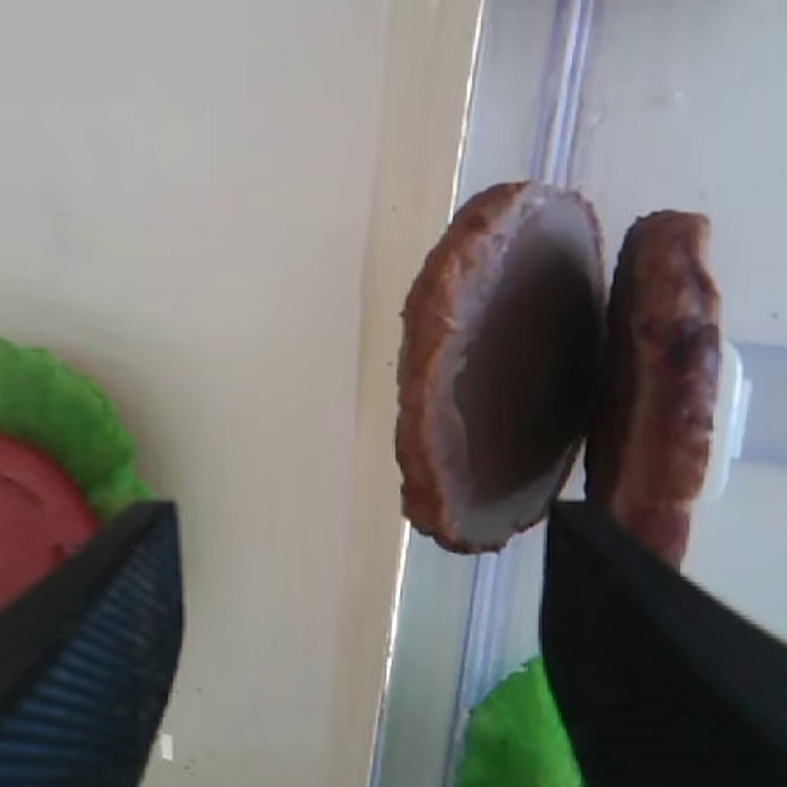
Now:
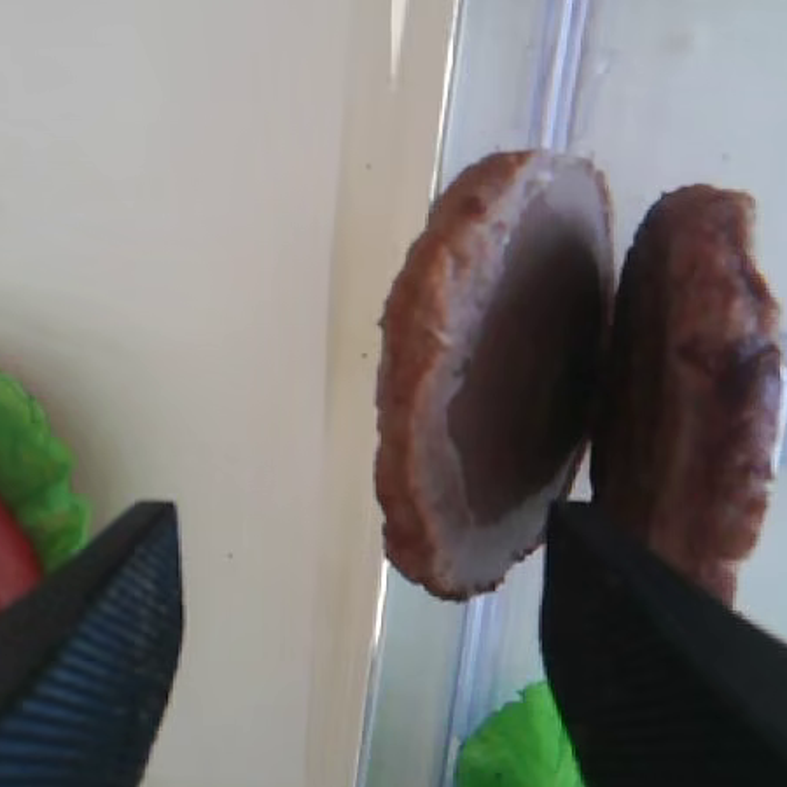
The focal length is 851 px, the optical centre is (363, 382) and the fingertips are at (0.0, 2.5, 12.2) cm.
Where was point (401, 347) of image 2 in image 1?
[417, 331]
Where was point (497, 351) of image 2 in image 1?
[497, 338]
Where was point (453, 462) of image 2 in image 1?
[459, 428]
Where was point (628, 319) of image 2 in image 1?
[612, 325]
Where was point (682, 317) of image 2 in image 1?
[643, 307]
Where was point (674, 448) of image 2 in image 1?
[636, 409]
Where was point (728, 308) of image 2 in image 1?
[677, 297]
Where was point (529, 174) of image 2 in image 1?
[525, 198]
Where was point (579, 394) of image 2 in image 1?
[573, 394]
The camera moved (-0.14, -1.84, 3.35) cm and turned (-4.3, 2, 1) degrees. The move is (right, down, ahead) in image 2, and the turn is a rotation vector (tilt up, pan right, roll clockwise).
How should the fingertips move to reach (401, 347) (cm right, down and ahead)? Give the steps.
In image 1: (417, 331)
Lens distortion: small
Corrected for the turn = (417, 331) rotated by (4.3, -2, -1) degrees = (386, 266)
Parallax in y = 266 - 347 = -81 px
Pixels from centre = 266 - 382 = -116 px
Depth = (focal length * move down - pixels from centre * move ahead) / parallax = (851 * (-1.84) - (-116) * 3.35) / (-81) = (-1565.84 - (-388.6)) / (-81) = -1177.24 / (-81) = 14.5 cm
Right of the camera = (x - centre x) * depth / focal length = (401 - 363) * 14.5 / 851 = 0.6 cm
Down from the camera = (y - centre y) * depth / focal length = (347 - 382) * 14.5 / 851 = -0.6 cm
From the fingertips = (right, down, depth) - fingertips = (0.6, -0.6, 14.5) - (0.0, 2.5, 12.2) = (0.6, -3.1, 2.3) cm
Would the fingertips close on that exact spot? no
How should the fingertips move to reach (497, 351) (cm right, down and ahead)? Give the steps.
In image 1: (497, 338)
Lens distortion: small
Corrected for the turn = (497, 338) rotated by (4.3, -2, -1) degrees = (466, 272)
Parallax in y = 272 - 351 = -79 px
Pixels from centre = 272 - 382 = -110 px
Depth = (focal length * move down - pixels from centre * move ahead) / parallax = (851 * (-1.84) - (-110) * 3.35) / (-79) = (-1565.84 - (-368.5)) / (-79) = -1197.34 / (-79) = 15.2 cm
Right of the camera = (x - centre x) * depth / focal length = (497 - 363) * 15.2 / 851 = 2.4 cm
Down from the camera = (y - centre y) * depth / focal length = (351 - 382) * 15.2 / 851 = -0.6 cm
From the fingertips = (right, down, depth) - fingertips = (2.4, -0.6, 15.2) - (0.0, 2.5, 12.2) = (2.4, -3.1, 3.0) cm
Would the fingertips close on that exact spot? no
